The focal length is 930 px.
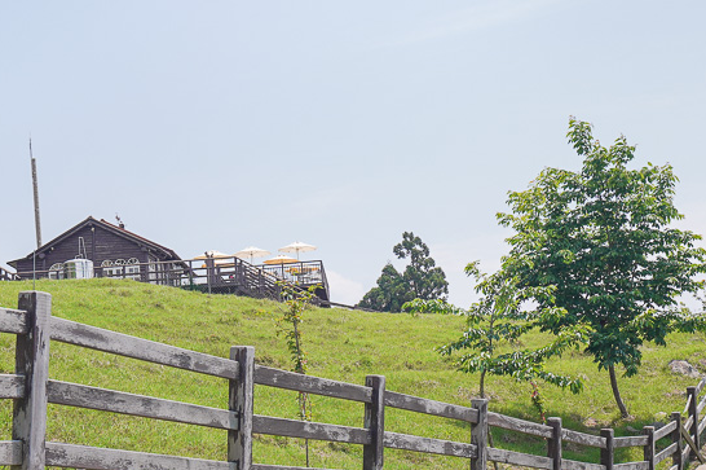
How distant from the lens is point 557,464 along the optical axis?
13.2 meters

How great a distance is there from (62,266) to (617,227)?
3468 centimetres

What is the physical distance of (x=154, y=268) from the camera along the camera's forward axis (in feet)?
160

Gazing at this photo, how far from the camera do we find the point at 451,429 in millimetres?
21142

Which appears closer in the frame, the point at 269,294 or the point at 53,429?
the point at 53,429

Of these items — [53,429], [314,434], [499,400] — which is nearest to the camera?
[314,434]

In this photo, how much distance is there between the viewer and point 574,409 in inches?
1023

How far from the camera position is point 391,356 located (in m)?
29.9

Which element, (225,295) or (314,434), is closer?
(314,434)

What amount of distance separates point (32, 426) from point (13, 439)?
0.18m

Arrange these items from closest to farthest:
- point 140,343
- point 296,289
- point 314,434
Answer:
point 140,343
point 314,434
point 296,289

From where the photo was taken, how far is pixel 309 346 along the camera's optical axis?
97.4 ft

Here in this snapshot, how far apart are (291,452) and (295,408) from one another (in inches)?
112

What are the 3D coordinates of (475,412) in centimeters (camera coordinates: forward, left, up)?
(1156, -153, -222)

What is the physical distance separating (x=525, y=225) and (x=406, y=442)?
1720 centimetres

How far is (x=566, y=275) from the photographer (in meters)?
26.0

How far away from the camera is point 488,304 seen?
17687mm

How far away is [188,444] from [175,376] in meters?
6.83

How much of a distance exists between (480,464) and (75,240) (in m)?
47.8

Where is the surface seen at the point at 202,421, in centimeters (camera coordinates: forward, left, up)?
(750, 123, -152)

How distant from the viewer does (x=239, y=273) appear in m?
46.5

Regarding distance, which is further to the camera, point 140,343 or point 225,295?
point 225,295

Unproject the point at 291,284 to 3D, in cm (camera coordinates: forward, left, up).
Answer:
(1482, 98, -79)
